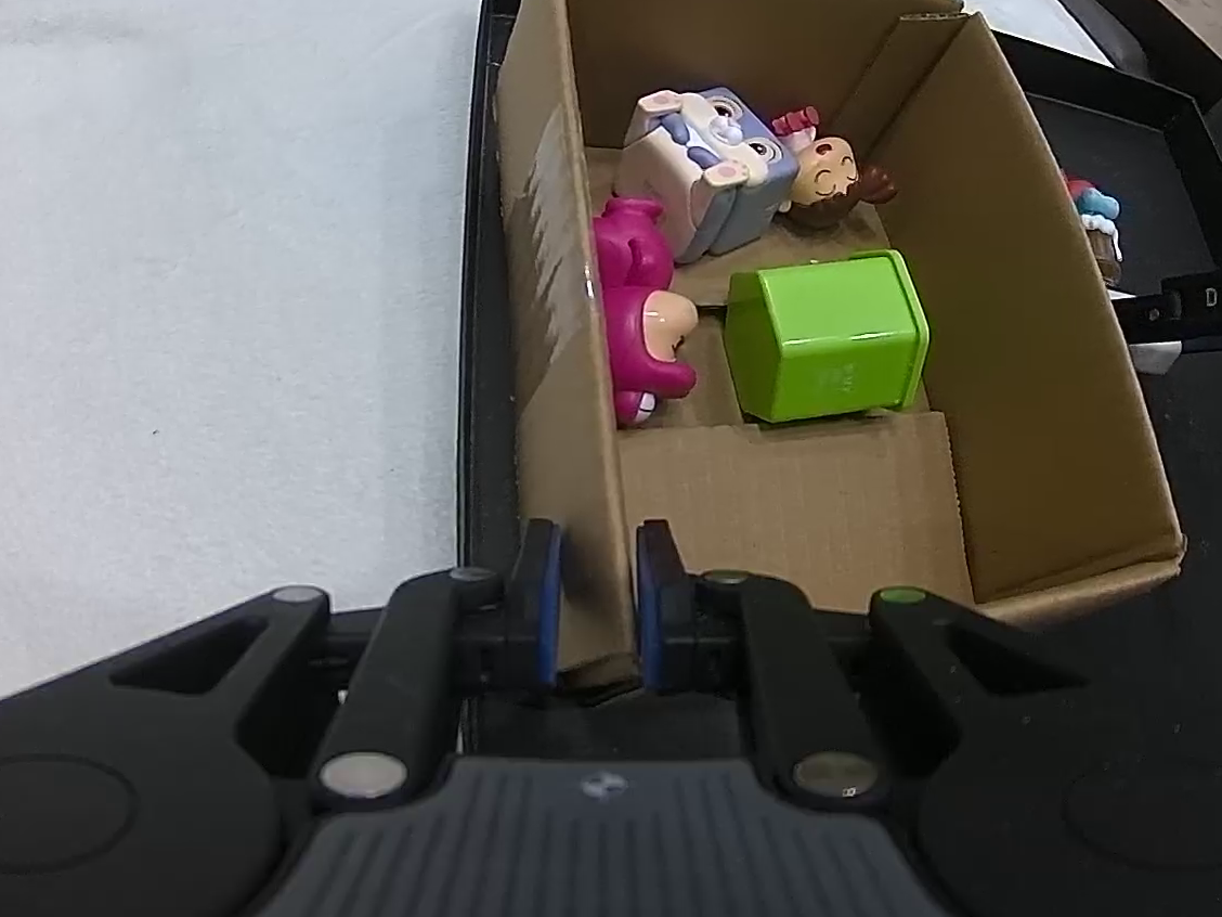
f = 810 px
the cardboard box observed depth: 8.6 inches
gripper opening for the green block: 2.5 inches
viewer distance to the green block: 8.9 inches
